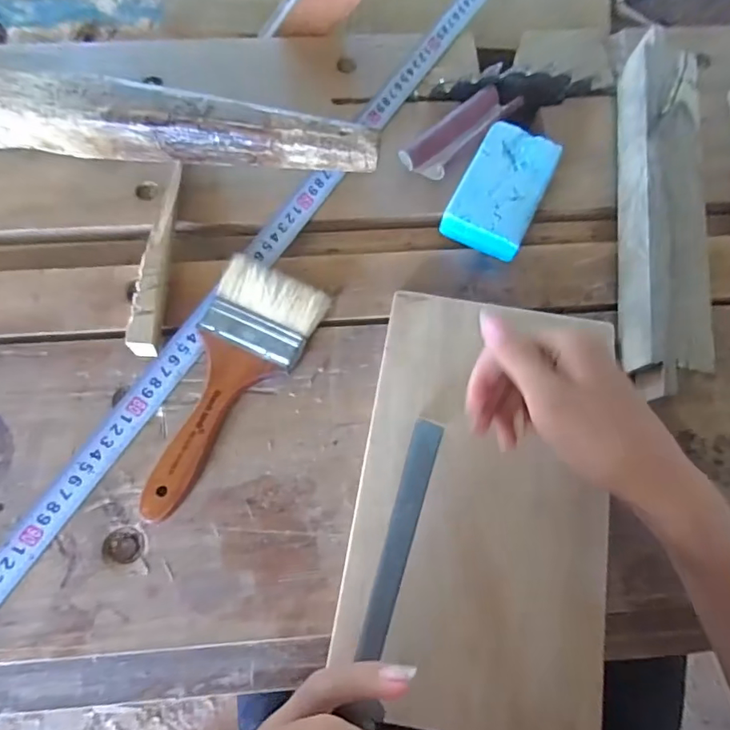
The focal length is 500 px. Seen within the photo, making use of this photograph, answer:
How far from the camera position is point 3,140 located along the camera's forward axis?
0.388 meters

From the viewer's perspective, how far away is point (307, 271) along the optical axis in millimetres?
378

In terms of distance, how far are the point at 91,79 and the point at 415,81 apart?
257 millimetres

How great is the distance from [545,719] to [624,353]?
0.234m

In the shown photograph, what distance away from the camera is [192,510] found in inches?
12.80

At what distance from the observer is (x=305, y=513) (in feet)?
1.074

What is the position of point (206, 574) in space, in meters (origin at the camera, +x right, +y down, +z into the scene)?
(-0.100, 0.132, 0.314)

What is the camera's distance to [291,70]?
0.440 m

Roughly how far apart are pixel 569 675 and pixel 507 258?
278 mm

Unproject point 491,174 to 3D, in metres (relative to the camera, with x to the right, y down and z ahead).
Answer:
(0.097, -0.145, 0.380)

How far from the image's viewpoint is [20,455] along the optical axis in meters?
0.333

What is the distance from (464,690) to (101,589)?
8.93 inches

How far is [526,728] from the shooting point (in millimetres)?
283

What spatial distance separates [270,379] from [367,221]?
0.508 feet

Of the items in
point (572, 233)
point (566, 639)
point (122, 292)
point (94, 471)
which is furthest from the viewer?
point (572, 233)

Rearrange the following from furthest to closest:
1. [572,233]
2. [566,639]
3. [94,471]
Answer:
[572,233]
[94,471]
[566,639]

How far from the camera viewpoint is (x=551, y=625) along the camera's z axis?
0.982 feet

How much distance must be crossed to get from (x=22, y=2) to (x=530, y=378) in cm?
73.5

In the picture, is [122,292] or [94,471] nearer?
[94,471]

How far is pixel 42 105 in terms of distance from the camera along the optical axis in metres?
0.360

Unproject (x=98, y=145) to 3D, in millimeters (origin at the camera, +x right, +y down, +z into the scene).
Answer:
(-203, -167, 379)

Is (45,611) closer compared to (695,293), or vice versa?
(45,611)
